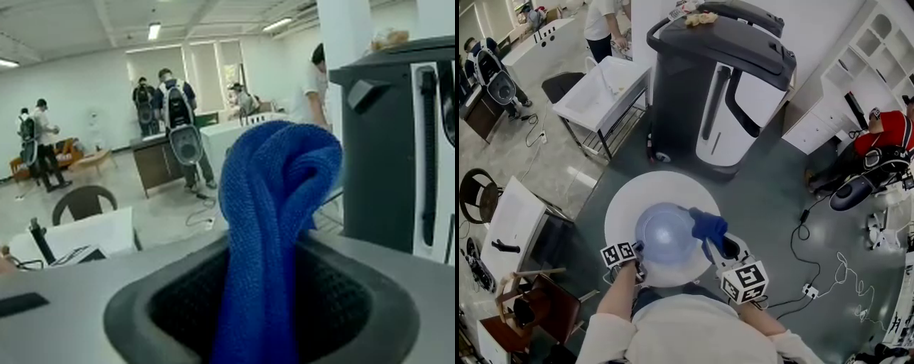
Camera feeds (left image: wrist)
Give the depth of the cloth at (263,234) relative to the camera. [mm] 96 mm
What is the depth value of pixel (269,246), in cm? 10 cm
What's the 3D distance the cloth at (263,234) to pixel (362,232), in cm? 93 cm
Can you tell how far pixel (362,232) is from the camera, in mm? 852 mm
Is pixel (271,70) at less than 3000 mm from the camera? no
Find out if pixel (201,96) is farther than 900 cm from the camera no
